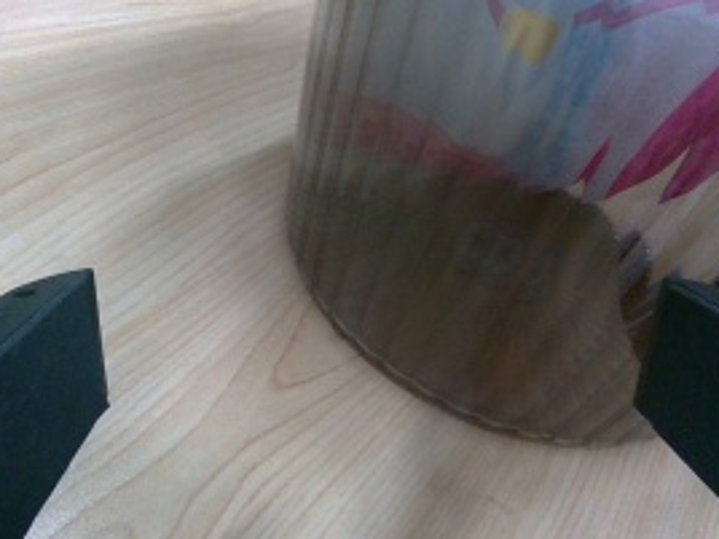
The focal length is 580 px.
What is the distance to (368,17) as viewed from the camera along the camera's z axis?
0.131 meters

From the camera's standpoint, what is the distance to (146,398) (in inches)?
5.87

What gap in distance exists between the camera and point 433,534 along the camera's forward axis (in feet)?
0.474

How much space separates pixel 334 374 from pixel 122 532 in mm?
71

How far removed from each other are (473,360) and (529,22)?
8.4 cm

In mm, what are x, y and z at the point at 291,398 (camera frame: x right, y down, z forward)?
(-19, 36, 161)

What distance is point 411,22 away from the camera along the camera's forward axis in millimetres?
123

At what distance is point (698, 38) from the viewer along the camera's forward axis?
0.102 m

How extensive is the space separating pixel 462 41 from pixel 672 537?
14.2 cm

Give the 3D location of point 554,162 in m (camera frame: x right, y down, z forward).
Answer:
(0.039, -0.022, 0.121)

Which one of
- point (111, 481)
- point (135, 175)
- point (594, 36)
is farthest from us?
point (135, 175)

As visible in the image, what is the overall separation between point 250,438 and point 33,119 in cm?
16.1

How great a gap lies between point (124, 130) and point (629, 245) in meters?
0.192

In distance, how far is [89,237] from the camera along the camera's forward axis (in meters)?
0.184

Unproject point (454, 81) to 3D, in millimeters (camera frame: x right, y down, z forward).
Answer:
(19, -39, 123)

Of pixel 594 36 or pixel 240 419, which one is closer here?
pixel 594 36

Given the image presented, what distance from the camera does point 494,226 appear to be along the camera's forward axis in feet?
0.443

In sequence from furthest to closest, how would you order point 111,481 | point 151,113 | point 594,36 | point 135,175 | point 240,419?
1. point 151,113
2. point 135,175
3. point 240,419
4. point 111,481
5. point 594,36

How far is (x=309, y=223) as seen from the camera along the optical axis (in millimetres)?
183

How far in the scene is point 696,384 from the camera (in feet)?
0.285

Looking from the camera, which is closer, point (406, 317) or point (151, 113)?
point (406, 317)

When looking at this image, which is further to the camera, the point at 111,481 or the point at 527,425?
the point at 527,425

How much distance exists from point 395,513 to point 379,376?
4.2cm
